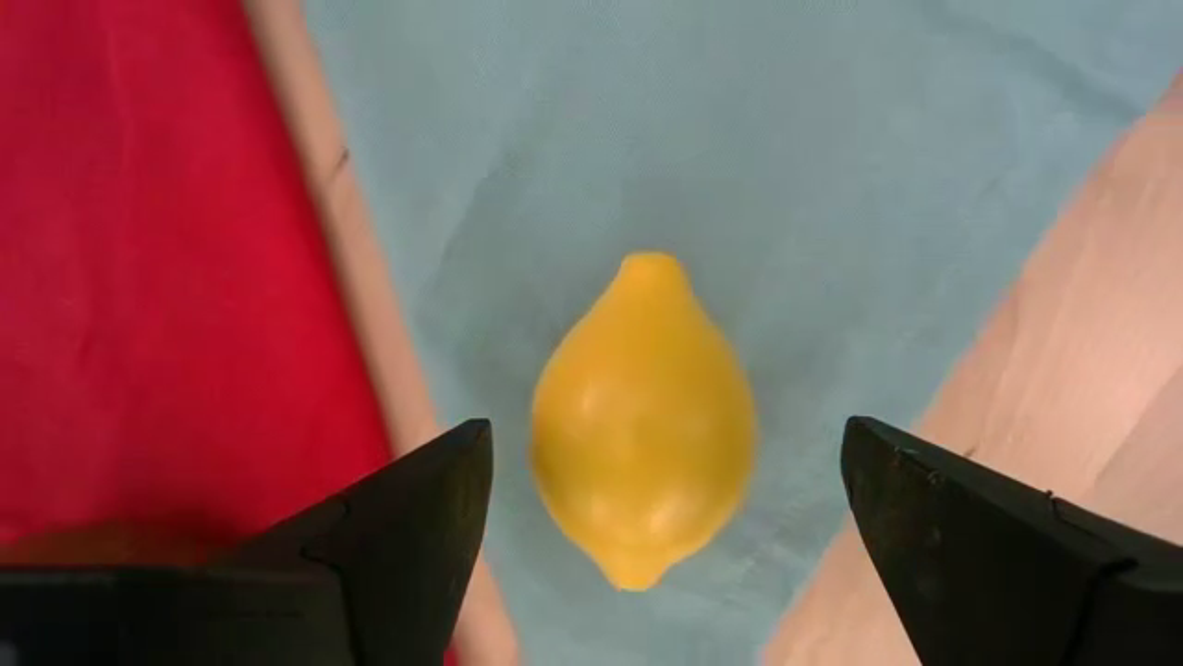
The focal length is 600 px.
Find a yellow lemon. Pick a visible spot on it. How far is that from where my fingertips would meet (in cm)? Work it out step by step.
Where the fingertips would meet: at (652, 444), depth ≈ 11.0 cm
Yellow lemon: at (642, 424), depth ≈ 10.2 cm
Ahead = object depth - fingertip depth = 10.2 - 11.0 = -0.8 cm
Right of the fingertips ≈ -0.2 cm
Down from the fingertips ≈ -0.5 cm
Straight-line distance = sqrt(ahead^2 + right^2 + down^2) = sqrt((-0.8)^2 + (-0.2)^2 + (-0.5)^2) = 1.0 cm
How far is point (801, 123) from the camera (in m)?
0.124
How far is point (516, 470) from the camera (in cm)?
13.8
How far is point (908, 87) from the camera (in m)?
0.122
